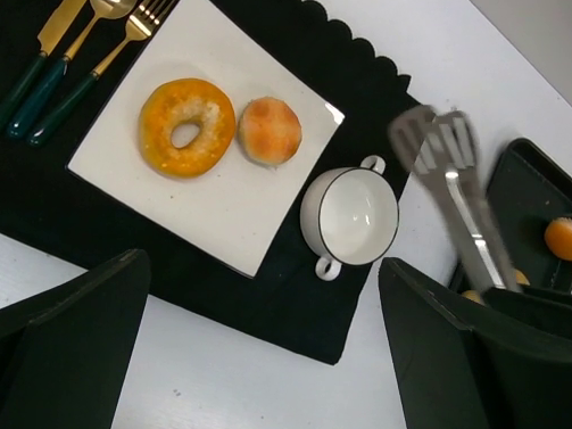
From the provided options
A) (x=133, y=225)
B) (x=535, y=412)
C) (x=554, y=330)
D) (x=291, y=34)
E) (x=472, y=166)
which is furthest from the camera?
(x=291, y=34)

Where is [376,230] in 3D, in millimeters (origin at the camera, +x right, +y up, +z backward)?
(103, -18, -510)

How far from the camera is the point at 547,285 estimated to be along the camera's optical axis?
28.19 inches

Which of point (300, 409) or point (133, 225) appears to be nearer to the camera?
point (133, 225)

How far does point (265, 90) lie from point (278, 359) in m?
0.30

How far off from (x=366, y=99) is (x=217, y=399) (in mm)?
382

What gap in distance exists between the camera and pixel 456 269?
2.038ft

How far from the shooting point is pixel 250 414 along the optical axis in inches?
19.66

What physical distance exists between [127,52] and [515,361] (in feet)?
1.41

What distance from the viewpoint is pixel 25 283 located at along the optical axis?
0.39m

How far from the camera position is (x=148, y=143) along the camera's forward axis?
39.5cm

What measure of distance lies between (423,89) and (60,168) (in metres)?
0.44

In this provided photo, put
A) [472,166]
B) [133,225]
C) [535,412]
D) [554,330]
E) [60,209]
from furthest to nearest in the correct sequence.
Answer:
1. [133,225]
2. [60,209]
3. [472,166]
4. [554,330]
5. [535,412]

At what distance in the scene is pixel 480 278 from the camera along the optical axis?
34.9 cm

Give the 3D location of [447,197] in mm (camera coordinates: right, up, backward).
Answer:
(127, 13, -352)

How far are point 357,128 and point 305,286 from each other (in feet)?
0.64

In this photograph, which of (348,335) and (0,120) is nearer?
(0,120)

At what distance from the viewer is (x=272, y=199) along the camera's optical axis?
0.48 m

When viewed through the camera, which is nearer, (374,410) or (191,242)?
(191,242)

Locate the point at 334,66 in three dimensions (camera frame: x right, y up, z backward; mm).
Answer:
(56, 170, -512)

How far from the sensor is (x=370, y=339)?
22.33 inches

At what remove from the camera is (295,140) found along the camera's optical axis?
454mm
